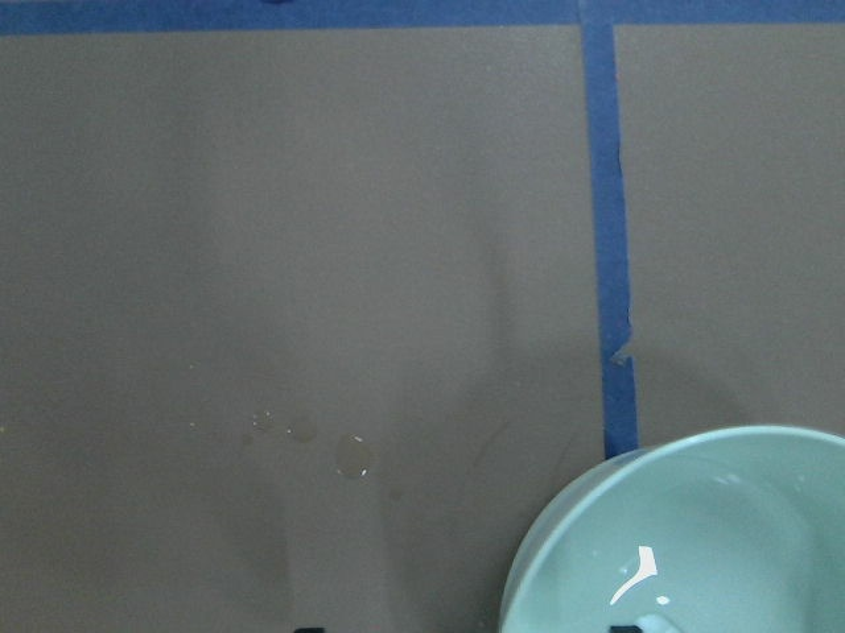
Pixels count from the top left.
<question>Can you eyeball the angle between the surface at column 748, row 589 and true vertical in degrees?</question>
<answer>approx. 83 deg</answer>
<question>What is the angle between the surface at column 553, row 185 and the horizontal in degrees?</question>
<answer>approx. 0 deg</answer>
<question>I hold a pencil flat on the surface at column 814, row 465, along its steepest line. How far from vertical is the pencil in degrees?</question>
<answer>approx. 21 deg</answer>
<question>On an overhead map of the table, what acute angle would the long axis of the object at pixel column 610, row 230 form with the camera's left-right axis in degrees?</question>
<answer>approx. 87 deg</answer>
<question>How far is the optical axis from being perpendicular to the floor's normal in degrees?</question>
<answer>approx. 86 deg</answer>
